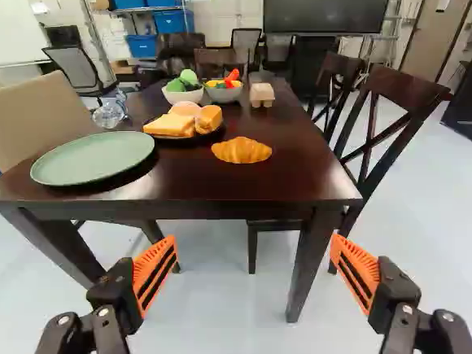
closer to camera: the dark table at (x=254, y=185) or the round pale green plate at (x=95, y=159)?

The dark table.

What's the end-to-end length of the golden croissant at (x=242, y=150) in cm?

14.5 cm or so.

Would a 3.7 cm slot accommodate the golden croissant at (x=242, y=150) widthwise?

no

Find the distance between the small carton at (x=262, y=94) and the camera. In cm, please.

Roughly 75.3 cm.

